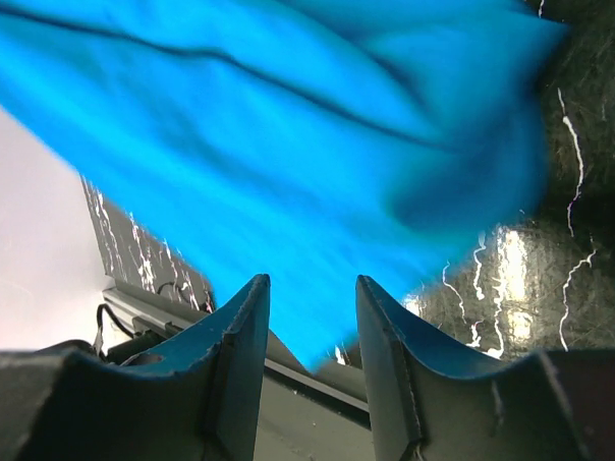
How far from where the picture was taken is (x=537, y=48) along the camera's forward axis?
139mm

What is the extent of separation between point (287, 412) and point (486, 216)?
0.256 m

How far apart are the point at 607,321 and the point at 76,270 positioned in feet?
2.746

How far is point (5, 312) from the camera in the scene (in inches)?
27.77

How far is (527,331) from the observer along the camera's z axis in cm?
16.9

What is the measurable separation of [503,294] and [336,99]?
113 millimetres

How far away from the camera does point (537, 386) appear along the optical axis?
3.3 cm

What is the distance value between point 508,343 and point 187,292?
1.189ft

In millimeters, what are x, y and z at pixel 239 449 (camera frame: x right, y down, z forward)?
(-15, 49, 88)

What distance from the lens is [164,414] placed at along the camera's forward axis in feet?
0.172

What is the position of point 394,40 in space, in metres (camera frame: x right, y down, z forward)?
(0.035, -0.077, 0.159)

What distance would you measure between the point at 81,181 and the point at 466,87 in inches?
29.09

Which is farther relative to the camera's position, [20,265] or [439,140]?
[20,265]

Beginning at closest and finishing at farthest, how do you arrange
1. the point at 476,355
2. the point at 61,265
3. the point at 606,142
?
1. the point at 476,355
2. the point at 606,142
3. the point at 61,265

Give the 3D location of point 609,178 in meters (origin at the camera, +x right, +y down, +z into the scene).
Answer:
(0.104, -0.018, 0.134)

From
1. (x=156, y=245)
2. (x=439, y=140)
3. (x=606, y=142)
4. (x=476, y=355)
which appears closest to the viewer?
(x=476, y=355)

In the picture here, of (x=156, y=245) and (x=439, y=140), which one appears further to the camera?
(x=156, y=245)

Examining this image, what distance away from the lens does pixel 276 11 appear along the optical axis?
0.557ft

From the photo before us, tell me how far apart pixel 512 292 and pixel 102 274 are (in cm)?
80.4

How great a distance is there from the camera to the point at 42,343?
0.740 m

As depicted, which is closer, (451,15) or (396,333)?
(396,333)

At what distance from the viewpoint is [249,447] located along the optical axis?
10.3cm

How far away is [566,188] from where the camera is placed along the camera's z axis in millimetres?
145
